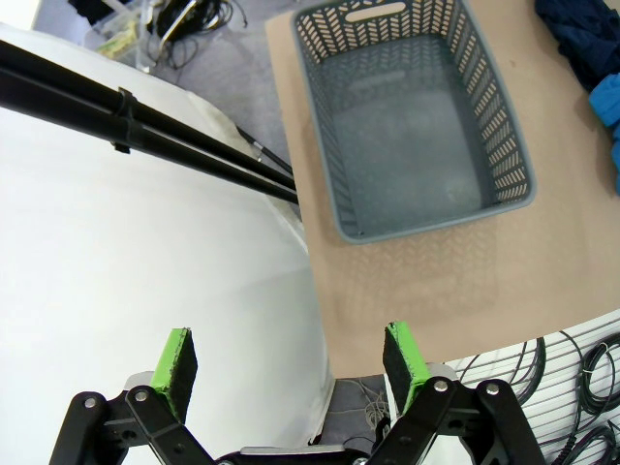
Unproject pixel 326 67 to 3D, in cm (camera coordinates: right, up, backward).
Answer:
(2.6, 25.7, -49.6)

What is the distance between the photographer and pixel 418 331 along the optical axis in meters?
0.47

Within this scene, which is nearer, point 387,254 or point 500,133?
point 500,133

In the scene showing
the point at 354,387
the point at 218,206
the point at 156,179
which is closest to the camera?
the point at 156,179

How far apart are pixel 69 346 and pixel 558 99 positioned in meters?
0.79

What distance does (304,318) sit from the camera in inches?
44.23

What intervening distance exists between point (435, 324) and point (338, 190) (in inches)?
9.12

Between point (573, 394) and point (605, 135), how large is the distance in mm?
498

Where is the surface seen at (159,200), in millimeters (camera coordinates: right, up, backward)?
(-342, 80, -749)

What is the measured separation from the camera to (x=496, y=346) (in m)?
0.44

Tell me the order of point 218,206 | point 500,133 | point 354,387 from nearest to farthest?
1. point 500,133
2. point 218,206
3. point 354,387

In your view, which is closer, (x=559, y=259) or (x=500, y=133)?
(x=500, y=133)

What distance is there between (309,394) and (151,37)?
194.3 centimetres

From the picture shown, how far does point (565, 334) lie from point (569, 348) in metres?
0.03

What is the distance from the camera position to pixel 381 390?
1375mm

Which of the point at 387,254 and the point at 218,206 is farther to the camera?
the point at 218,206

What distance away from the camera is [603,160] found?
395mm

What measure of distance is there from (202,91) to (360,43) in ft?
4.36

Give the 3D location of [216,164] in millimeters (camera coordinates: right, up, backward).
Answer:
(-135, 103, -489)

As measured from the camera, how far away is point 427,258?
46.5 cm

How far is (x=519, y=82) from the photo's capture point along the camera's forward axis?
0.43 m

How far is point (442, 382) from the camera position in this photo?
10.1cm

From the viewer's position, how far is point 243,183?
0.59 metres
